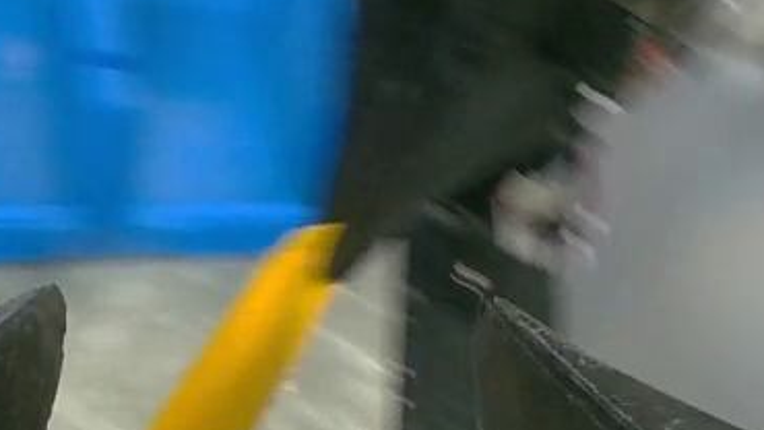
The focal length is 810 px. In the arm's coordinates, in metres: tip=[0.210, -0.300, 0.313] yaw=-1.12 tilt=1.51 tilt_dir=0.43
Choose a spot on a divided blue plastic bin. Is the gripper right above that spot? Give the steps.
Divided blue plastic bin: at (38, 67)
Spot straight below the gripper: (203, 421)
Gap right in the picture ≈ -0.088 m
Gap up in the picture ≈ 0.318 m
Picture right, in the arm's axes = (cos(yaw), sin(yaw)) = (cos(-1.12), sin(-1.12)) = (0.436, -0.900)
Picture up, in the arm's axes = (-sin(yaw), cos(yaw)) = (0.900, 0.436)
Move = gap right × picture right + gap up × picture up = -0.088 × (0.436, -0.900) + 0.318 × (0.900, 0.436) = (0.248, 0.218) m
New position = tip + move = (0.210, -0.300) + (0.248, 0.218) = (0.458, -0.082) m
Length of the move = √(0.248² + 0.218²) = 0.330 m
Lined up (within 0.02 m)? 0.330 ≥ 0.02, so no
